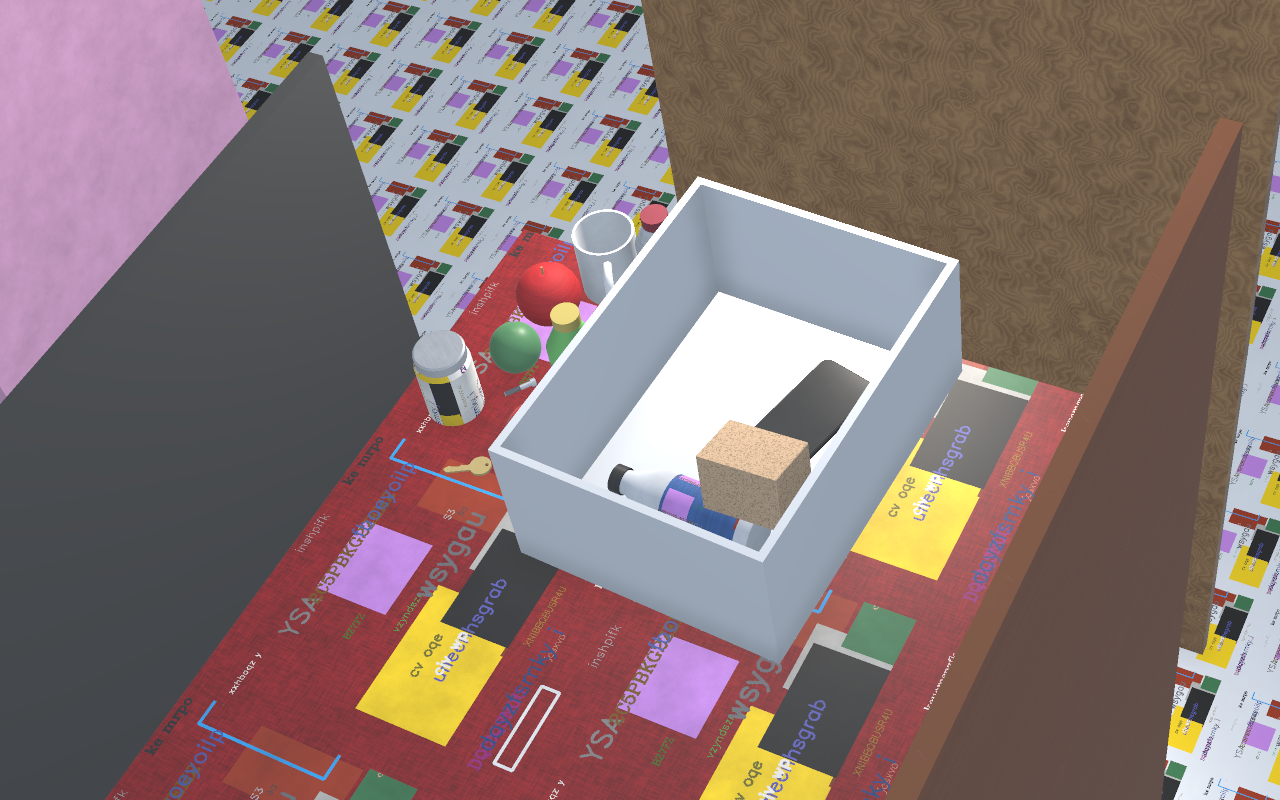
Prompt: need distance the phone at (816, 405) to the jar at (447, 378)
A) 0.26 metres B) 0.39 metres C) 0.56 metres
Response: B

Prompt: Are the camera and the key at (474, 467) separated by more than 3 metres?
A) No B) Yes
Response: A

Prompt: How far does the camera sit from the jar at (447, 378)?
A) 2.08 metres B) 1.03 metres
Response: A

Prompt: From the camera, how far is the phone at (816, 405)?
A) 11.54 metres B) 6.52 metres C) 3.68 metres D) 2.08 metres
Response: D

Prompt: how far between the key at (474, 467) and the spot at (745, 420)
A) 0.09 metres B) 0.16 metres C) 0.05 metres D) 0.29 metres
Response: D

